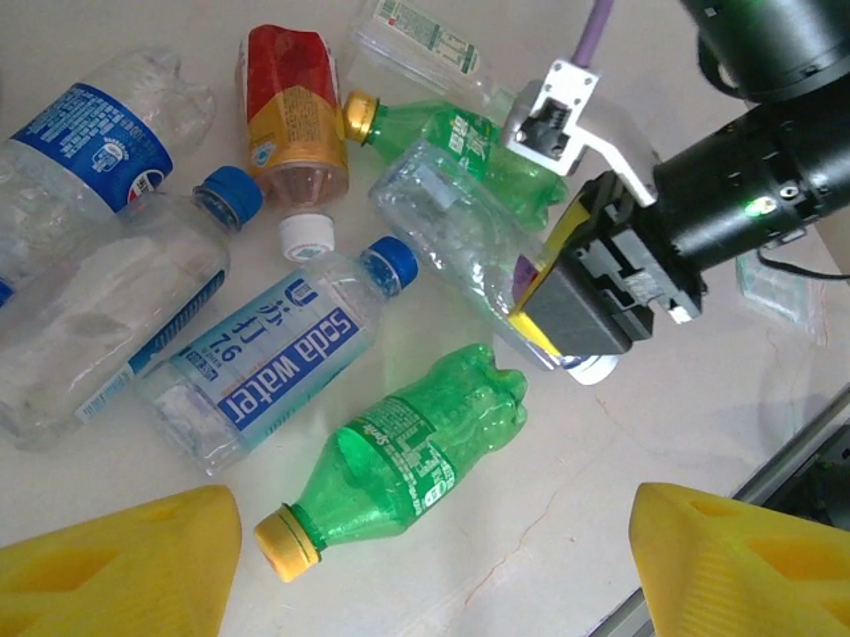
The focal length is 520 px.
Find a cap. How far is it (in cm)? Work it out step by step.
Pixel: (284, 543)
Opposite edges: (267, 518), (304, 571)
Size in the image = √((304 − 267)² + (571 − 518)²) = 65 px
Actual size ≈ 2.9 cm
Depth = focal length × actual size / size in the image = 520 × 2.9 / 65 = 23.2 cm
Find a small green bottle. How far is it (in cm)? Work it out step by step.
Pixel: (400, 457)
Opposite edges: (273, 563), (500, 370)
Size in the image = √((500 − 273)² + (563 − 370)²) = 298 px
Actual size ≈ 15.3 cm
Depth = focal length × actual size / size in the image = 520 × 15.3 / 298 = 26.7 cm
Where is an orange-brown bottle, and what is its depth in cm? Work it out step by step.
Pixel: (290, 89)
Opposite edges: (249, 146), (344, 136)
Size in the image = √((344 − 249)² + (146 − 136)²) = 96 px
Actual size ≈ 5.4 cm
Depth = focal length × actual size / size in the image = 520 × 5.4 / 96 = 29.2 cm
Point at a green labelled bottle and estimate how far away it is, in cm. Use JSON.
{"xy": [518, 182], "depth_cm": 35.4}
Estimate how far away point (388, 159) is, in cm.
34.4
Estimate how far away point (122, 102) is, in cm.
24.6
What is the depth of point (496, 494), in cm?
33.2
